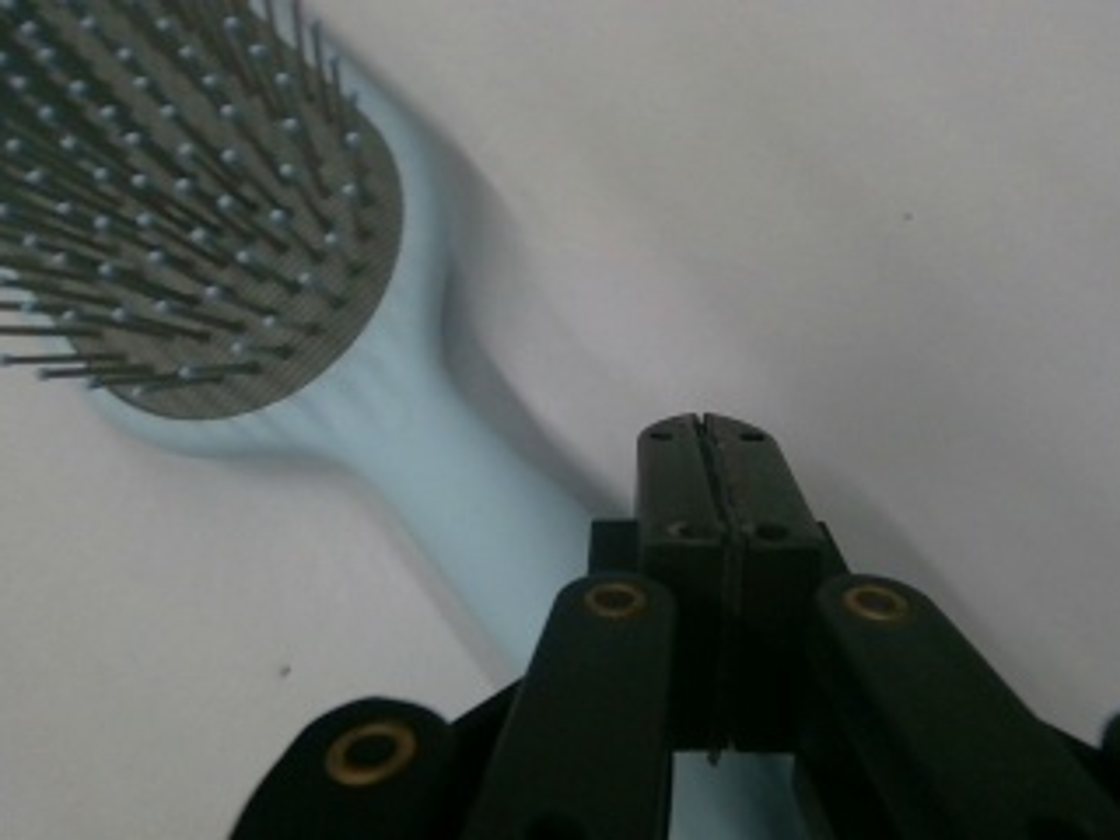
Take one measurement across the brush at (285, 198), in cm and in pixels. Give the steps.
True span: about 7.9 cm
Opposite edges: (146, 436), (360, 70)
Span in the image = sqrt((360 - 146)^2 + (436 - 70)^2) = 424 px
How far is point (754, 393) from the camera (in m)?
0.13
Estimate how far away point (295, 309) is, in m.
0.13
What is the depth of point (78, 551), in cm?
13.4
